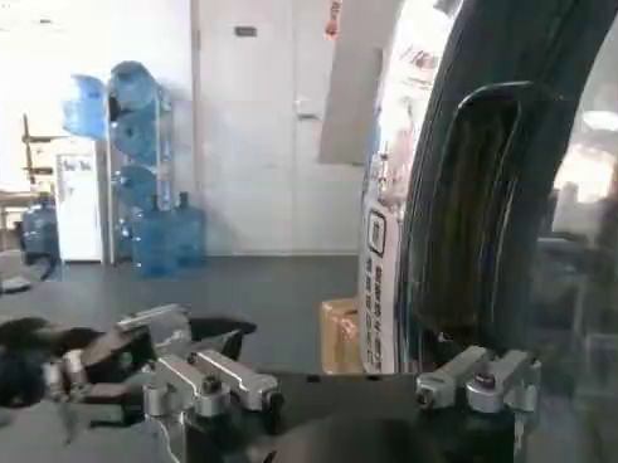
[request] What depth does the camera see pixel (1, 81) at? Use a full sentence.
[reply] Pixel (1, 81) has a depth from the camera of 2.64m.
[request] Is pixel (215, 302) at a shallower depth than pixel (194, 135)? Yes or no?
[reply] yes
[request] If I'm looking through this camera, how far away is pixel (1, 152)? Use a full sentence.
[reply] The camera is separated from pixel (1, 152) by 2.62m.
[request] Given 4m, is pixel (239, 210) nearer the camera than that? Yes or no?
[reply] yes
[request] Determine the distance from pixel (280, 268) to pixel (215, 302). Use a full sentence.
[reply] distance from pixel (280, 268) to pixel (215, 302) is roughly 0.80m
[request] what depth is pixel (276, 183) at
Use a full sentence.
[reply] Pixel (276, 183) is at a depth of 3.12m.
